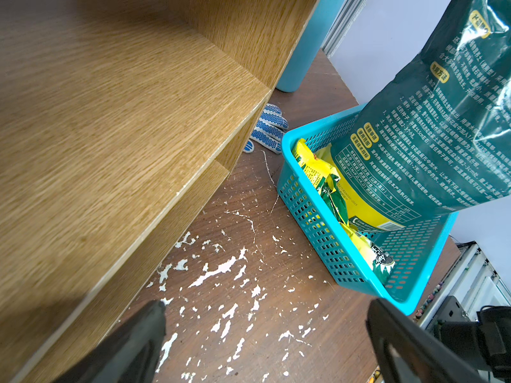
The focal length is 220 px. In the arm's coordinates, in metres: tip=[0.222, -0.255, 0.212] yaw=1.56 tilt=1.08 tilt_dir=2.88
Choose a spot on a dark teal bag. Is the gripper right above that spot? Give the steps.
Dark teal bag: pixel (472, 116)
Where the gripper would land: (191, 324)
Error right in the image ~ 0.236 m
Error up in the image ~ 0.181 m
Image right, in the arm's axes = (cos(yaw), sin(yaw)) = (cos(1.56), sin(1.56)) = (0.011, 1.000)
Image up, in the arm's axes = (-sin(yaw), cos(yaw)) = (-1.000, 0.011)
Move = error right * image right + error up * image up = 0.236 * (0.011, 1.000) + 0.181 * (-1.000, 0.011) = (-0.178, 0.238) m
Target = tip + move = (0.222, -0.255) + (-0.178, 0.238) = (0.044, -0.017) m
Length of the move = sqrt((-0.178)**2 + 0.238**2) = 0.297 m
Lined up (within 0.02 m)? 0.297 >= 0.02, so no
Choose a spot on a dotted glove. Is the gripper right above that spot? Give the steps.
Dotted glove: pixel (269, 127)
Where the gripper would land: (191, 324)
Error right in the image ~ 0.098 m
Error up in the image ~ 0.326 m
Image right, in the arm's axes = (cos(yaw), sin(yaw)) = (cos(1.56), sin(1.56)) = (0.011, 1.000)
Image up, in the arm's axes = (-sin(yaw), cos(yaw)) = (-1.000, 0.011)
Move = error right * image right + error up * image up = 0.098 * (0.011, 1.000) + 0.326 * (-1.000, 0.011) = (-0.325, 0.102) m
Target = tip + move = (0.222, -0.255) + (-0.325, 0.102) = (-0.103, -0.153) m
Length of the move = sqrt((-0.325)**2 + 0.102**2) = 0.341 m
Lined up (within 0.02 m)? 0.341 >= 0.02, so no
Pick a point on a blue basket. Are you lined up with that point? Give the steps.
Blue basket: pixel (316, 232)
Where the gripper would land: (191, 324)
Error right in the image ~ 0.160 m
Error up in the image ~ 0.113 m
Image right, in the arm's axes = (cos(yaw), sin(yaw)) = (cos(1.56), sin(1.56)) = (0.011, 1.000)
Image up, in the arm's axes = (-sin(yaw), cos(yaw)) = (-1.000, 0.011)
Move = error right * image right + error up * image up = 0.160 * (0.011, 1.000) + 0.113 * (-1.000, 0.011) = (-0.111, 0.161) m
Target = tip + move = (0.222, -0.255) + (-0.111, 0.161) = (0.111, -0.094) m
Length of the move = sqrt((-0.111)**2 + 0.161**2) = 0.196 m
Lined up (within 0.02 m)? 0.196 >= 0.02, so no
